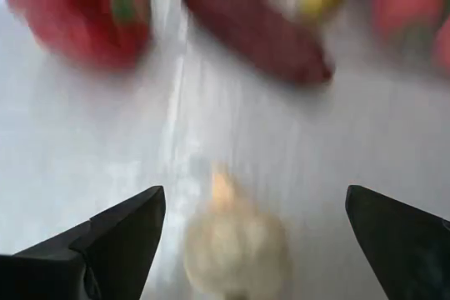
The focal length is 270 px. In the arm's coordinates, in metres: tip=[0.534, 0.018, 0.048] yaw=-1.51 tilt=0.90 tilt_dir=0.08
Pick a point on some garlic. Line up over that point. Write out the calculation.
Garlic: at (232, 242)
Where the gripper would land: (251, 228)
Error right in the image ≈ -0.010 m
Error up in the image ≈ -0.006 m
Image right, in the arm's axes = (cos(yaw), sin(yaw)) = (cos(-1.51), sin(-1.51)) = (0.061, -0.998)
Image up, in the arm's axes = (-sin(yaw), cos(yaw)) = (0.998, 0.061)
Move = error right × image right + error up × image up = -0.010 × (0.061, -0.998) + (-0.006) × (0.998, 0.061) = (-0.007, 0.010) m
Goal = tip + move = (0.534, 0.018) + (-0.007, 0.010) = (0.527, 0.028) m
Length of the move = √((-0.007)² + 0.010²) = 0.012 m
Lined up already (within 0.02 m)? 0.012 < 0.02, so yes
